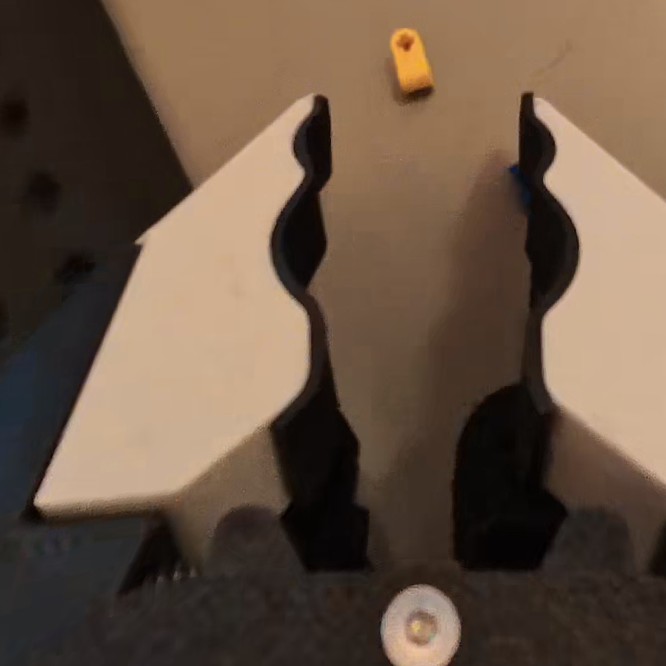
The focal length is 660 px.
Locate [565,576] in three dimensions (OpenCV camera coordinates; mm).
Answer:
(21, 20, 61)

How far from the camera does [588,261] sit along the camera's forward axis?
8.6 centimetres

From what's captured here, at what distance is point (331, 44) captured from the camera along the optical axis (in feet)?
0.550

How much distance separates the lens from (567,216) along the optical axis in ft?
0.302

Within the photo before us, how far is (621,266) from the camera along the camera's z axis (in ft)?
0.277

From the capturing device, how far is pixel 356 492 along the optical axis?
17.3 centimetres

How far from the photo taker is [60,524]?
0.072 meters

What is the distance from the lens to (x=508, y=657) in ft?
0.177

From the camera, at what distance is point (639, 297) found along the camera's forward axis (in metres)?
0.080

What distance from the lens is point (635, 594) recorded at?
0.180ft
